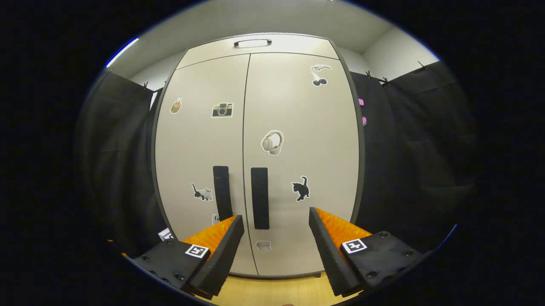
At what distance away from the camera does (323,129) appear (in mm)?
276

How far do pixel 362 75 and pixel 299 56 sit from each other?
990mm

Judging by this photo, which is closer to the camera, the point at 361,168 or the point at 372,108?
the point at 361,168

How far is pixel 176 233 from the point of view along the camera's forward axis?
0.264 m

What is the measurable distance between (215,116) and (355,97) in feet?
1.143

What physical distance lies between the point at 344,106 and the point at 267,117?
0.187 m

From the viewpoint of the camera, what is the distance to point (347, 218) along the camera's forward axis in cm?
28.3

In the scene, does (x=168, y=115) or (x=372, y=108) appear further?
(x=372, y=108)

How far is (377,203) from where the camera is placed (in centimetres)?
76.3

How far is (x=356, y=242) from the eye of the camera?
63 millimetres

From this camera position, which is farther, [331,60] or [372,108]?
[372,108]

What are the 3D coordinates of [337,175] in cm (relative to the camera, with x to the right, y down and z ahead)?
(14.2, 5.0, 27.9)

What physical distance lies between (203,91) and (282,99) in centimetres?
20.2

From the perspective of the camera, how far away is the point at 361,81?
2.611ft

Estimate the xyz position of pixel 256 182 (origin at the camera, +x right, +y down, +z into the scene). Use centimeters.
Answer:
(-3.0, 5.6, 24.4)

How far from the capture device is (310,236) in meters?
0.286

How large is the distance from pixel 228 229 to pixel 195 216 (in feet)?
0.765

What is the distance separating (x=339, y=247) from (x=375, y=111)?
114.7cm

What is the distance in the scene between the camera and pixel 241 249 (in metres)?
0.283

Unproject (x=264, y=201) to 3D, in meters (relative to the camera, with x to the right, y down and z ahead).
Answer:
(-0.017, 0.097, 0.247)

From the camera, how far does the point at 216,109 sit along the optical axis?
275 millimetres
